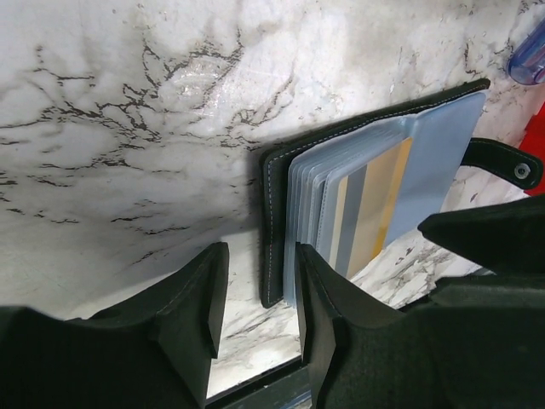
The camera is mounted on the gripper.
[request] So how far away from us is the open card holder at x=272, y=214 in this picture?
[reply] ~14.6 cm.
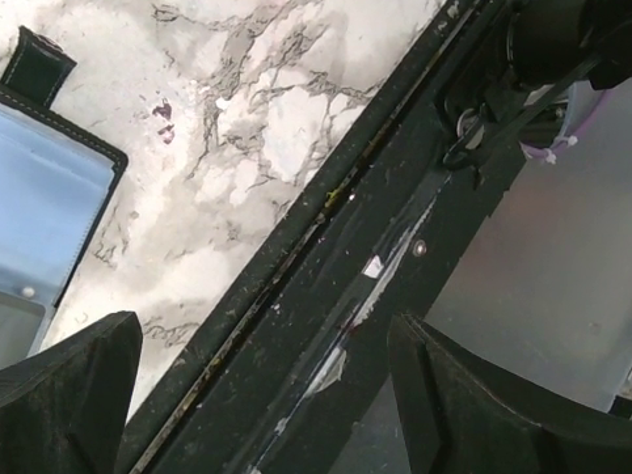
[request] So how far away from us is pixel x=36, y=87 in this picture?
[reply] ~21.9 cm.
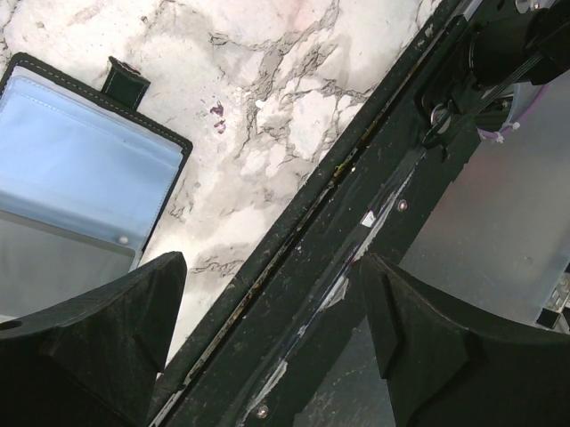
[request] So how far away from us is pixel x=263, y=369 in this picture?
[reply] ~31.4 cm.
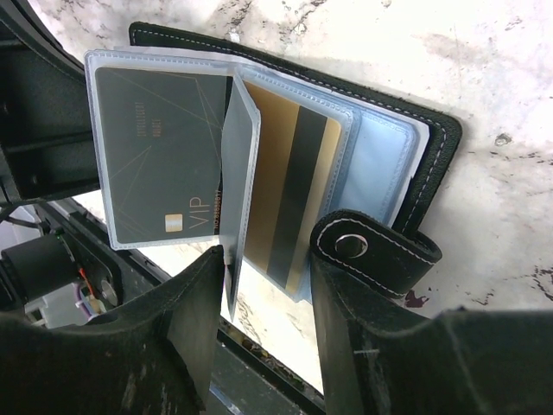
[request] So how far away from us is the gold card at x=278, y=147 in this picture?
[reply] ~13.5 cm.
